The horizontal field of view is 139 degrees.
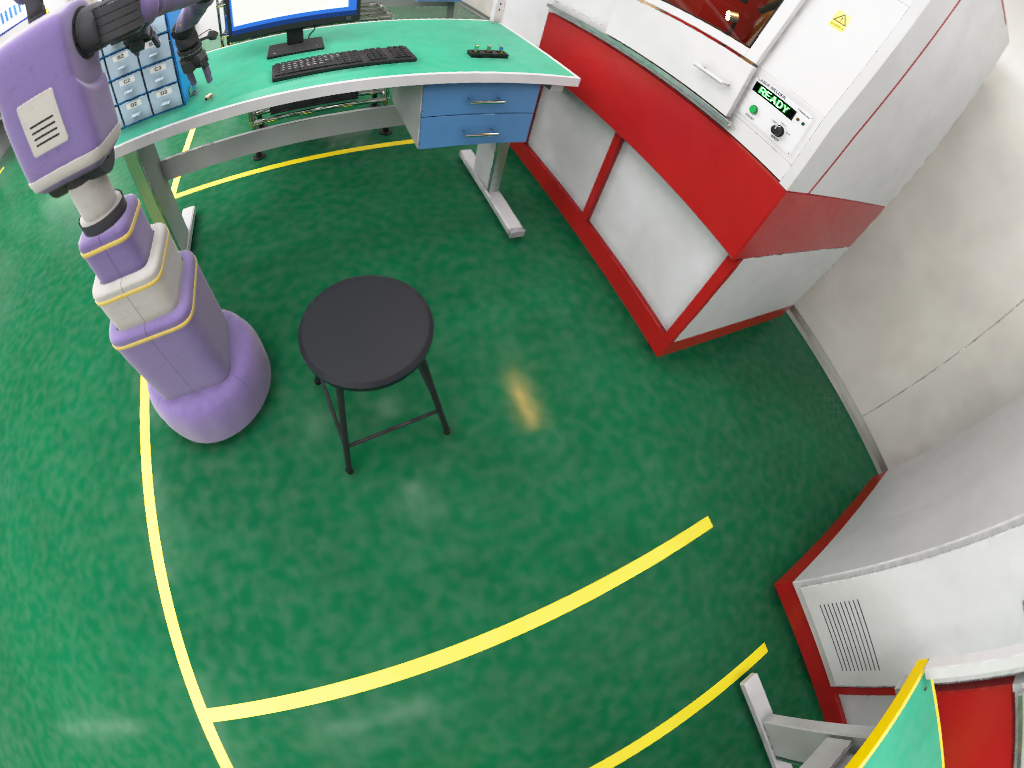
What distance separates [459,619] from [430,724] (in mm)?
336

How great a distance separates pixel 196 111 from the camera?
738 millimetres

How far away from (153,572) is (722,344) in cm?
238.8

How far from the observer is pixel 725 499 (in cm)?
139.1

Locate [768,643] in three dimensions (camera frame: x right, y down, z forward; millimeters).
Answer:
(945, 956, 1140)

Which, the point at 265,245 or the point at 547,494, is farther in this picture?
the point at 265,245

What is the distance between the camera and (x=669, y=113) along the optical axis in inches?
41.63

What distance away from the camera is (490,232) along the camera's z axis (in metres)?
1.79

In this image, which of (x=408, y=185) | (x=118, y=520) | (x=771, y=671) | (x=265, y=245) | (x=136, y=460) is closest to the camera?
(x=118, y=520)

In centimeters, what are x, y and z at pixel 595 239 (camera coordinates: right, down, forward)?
(35.5, -61.5, 169.5)

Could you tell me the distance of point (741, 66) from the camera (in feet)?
2.46

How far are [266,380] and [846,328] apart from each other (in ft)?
8.58

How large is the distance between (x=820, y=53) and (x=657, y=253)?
0.91m

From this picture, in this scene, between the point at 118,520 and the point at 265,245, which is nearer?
the point at 118,520

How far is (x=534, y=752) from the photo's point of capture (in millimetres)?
885

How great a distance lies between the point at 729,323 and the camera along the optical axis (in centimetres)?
158.3

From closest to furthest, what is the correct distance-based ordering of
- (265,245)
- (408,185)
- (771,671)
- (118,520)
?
(118,520) < (771,671) < (265,245) < (408,185)

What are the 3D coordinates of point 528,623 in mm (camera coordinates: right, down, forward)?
(48, 692, 1081)

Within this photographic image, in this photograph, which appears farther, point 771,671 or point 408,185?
point 408,185

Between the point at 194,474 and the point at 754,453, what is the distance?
2064mm

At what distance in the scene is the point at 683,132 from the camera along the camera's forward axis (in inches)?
41.06

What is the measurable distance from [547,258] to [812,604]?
1713 millimetres

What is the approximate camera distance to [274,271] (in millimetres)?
1477
